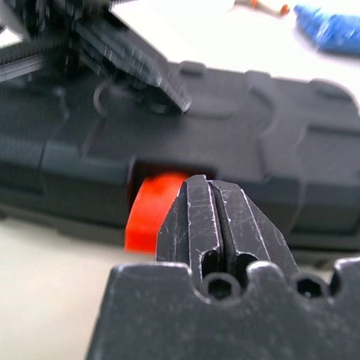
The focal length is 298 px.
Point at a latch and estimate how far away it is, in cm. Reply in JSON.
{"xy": [148, 213], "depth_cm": 11.3}
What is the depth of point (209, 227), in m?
0.069
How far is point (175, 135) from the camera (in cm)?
14.4
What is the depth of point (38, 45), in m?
0.153
